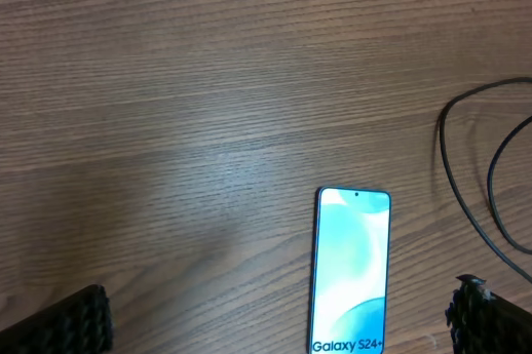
State the distance between the gripper fingertips and the phone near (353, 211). In millimetres, please. Just the number.
=> 228
